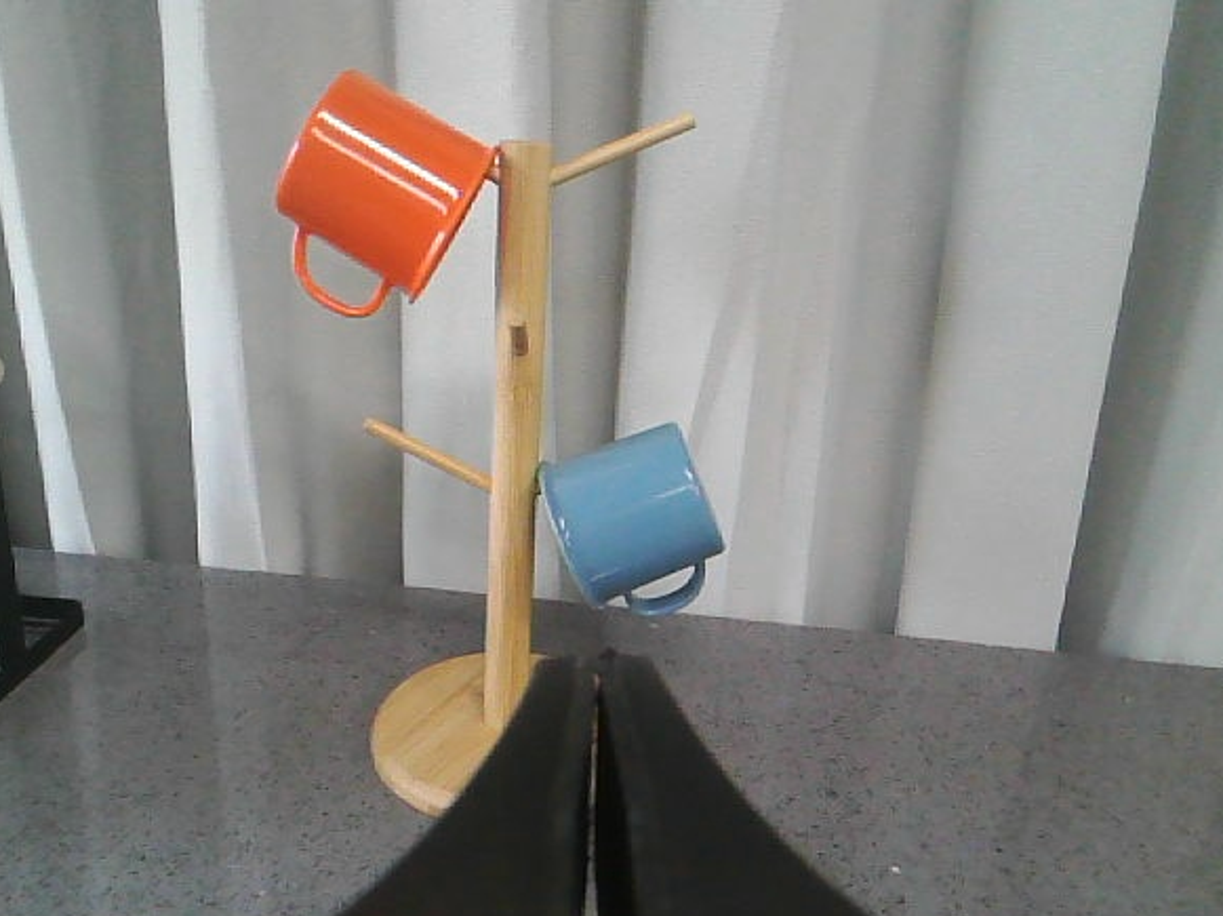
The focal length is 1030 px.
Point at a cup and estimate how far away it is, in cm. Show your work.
Location: (379, 180)
Endpoints: (289, 159), (445, 247)
Size in pixels = sqrt((445 - 289)^2 + (247 - 159)^2) = 179 px
True size ≈ 7.0 cm
Distance from the camera = focal length * true size / size in pixels = 1030 * 7.0 / 179 = 40.3 cm
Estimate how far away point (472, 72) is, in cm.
56.7
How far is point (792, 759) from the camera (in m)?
0.527
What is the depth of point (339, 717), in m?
0.542
